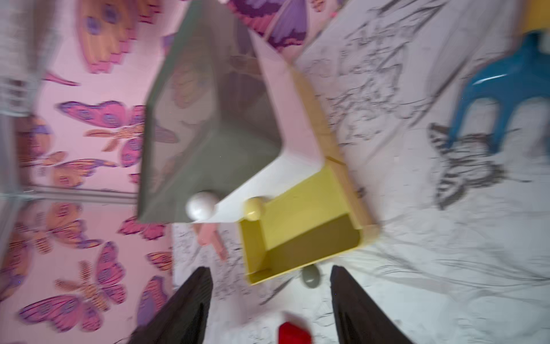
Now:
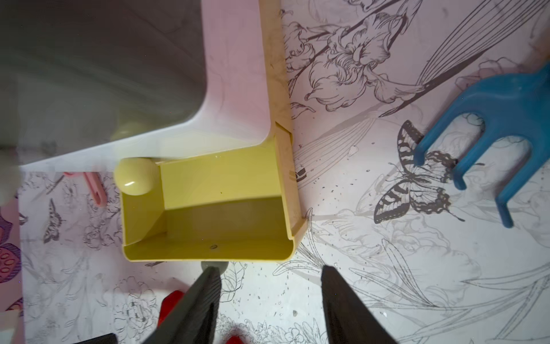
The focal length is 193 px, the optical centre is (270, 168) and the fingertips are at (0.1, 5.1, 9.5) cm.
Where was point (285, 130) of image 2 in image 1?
[339, 162]
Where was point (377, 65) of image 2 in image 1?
[391, 98]
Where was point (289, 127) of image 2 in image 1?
[341, 160]
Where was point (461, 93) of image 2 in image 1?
[464, 88]
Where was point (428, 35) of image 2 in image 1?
[420, 66]
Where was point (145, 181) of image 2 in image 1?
[259, 211]
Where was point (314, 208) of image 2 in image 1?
[381, 215]
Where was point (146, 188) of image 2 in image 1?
[259, 215]
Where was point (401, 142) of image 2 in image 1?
[433, 139]
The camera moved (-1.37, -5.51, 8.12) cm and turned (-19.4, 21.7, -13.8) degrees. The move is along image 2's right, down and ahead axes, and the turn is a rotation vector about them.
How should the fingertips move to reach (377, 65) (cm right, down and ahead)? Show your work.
In image 1: (391, 98)
Lens distortion: small
With the camera's turn undone = (391, 98) rotated by (19.4, -21.7, 13.8) degrees = (336, 56)
Disparity in x = 336 - 377 = -41 px
Pixels from centre = 336 - 270 = 66 px
Depth = (focal length · move right - pixels from centre · move ahead) / disparity = (193 · (-1.37) - 66 · 8.12) / (-41) = (-264.41 - 535.92) / (-41) = -800.33 / (-41) = 19.5 cm
Right of the camera ≈ 10.8 cm
Down from the camera ≈ -9.7 cm
Offset = (right, down, depth) - fingertips = (10.8, -9.7, 19.5) - (0.1, 5.1, 9.5) = (10.7, -14.8, 10.0) cm
Between the fingers? no
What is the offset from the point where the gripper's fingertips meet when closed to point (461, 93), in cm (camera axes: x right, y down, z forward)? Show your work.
In image 1: (464, 88)
Lens distortion: small
With the camera's turn undone = (464, 88) rotated by (19.4, -21.7, 13.8) degrees = (388, 72)
Disparity in x = 388 - 461 = -73 px
Pixels from centre = 388 - 270 = 118 px
Depth = (focal length · move right - pixels from centre · move ahead) / disparity = (193 · (-1.37) - 118 · 8.12) / (-73) = (-264.41 - 958.16) / (-73) = -1222.57 / (-73) = 16.7 cm
Right of the camera ≈ 16.6 cm
Down from the camera ≈ -6.0 cm
Offset = (right, down, depth) - fingertips = (16.6, -6.0, 16.7) - (0.1, 5.1, 9.5) = (16.5, -11.1, 7.2) cm
Between the fingers? no
